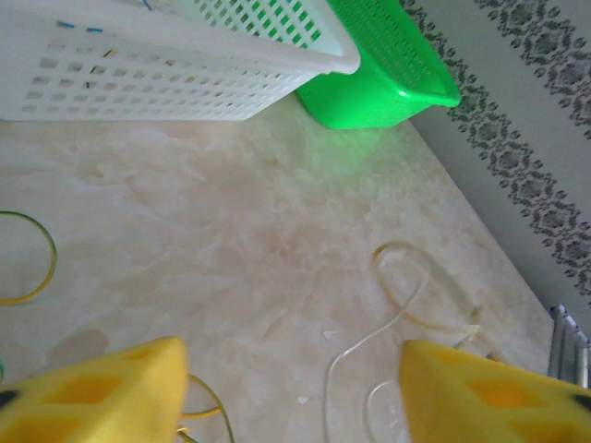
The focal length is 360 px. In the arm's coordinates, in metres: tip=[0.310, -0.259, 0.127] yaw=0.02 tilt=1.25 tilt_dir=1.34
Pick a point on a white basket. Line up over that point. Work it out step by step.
White basket: pixel (80, 59)
Going straight down, the gripper lands at: (139, 428)
Offset right in the image ≈ -0.087 m
Offset up in the image ≈ 0.121 m
Image right, in the arm's axes = (cos(yaw), sin(yaw)) = (cos(0.02), sin(0.02)) = (1.000, 0.020)
Image up, in the arm's axes = (-sin(yaw), cos(yaw)) = (-0.020, 1.000)
Move = offset right · image right + offset up · image up = -0.087 · (1.000, 0.020) + 0.121 · (-0.020, 1.000) = (-0.089, 0.119) m
New position = tip + move = (0.310, -0.259) + (-0.089, 0.119) = (0.221, -0.140) m
Length of the move = √((-0.089)² + 0.119²) = 0.149 m
Lined up already (within 0.02 m)? 0.149 ≥ 0.02, so no
